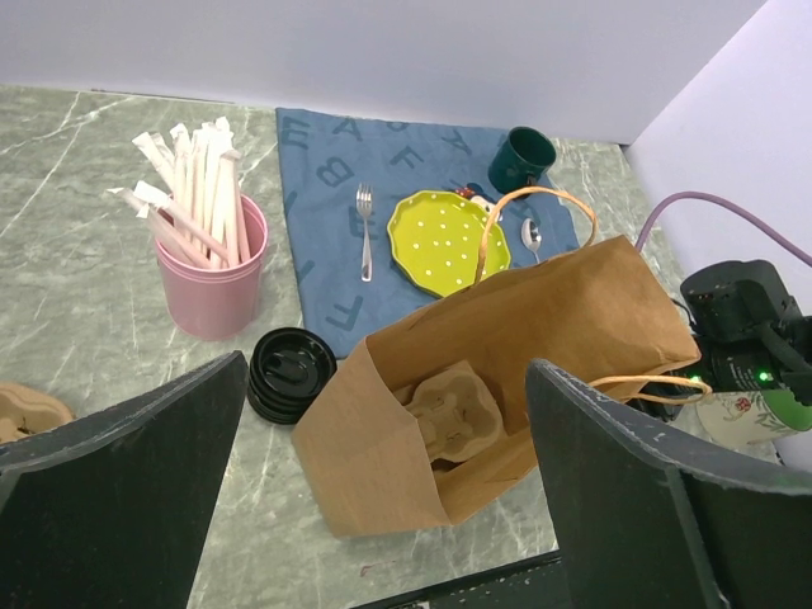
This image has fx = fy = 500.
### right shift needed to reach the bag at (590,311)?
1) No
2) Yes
2

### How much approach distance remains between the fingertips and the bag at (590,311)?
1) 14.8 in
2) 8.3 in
2

